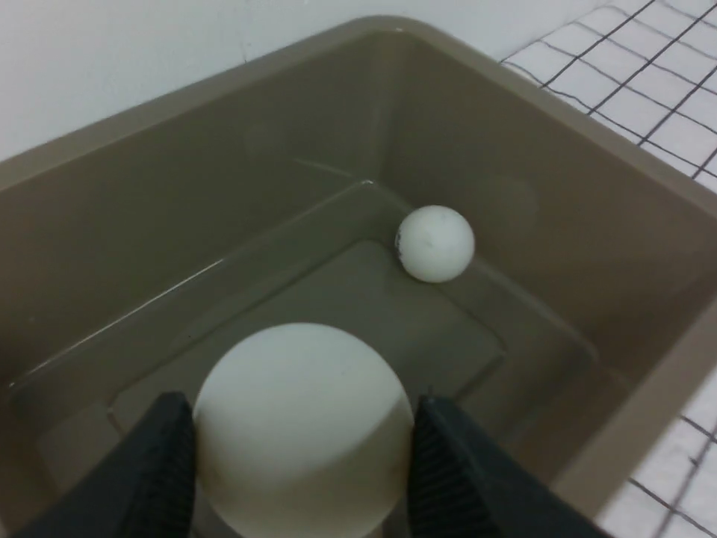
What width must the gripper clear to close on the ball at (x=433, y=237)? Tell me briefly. I'd put it at 4.0 centimetres.
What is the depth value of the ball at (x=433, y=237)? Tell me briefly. About 34.9 centimetres.
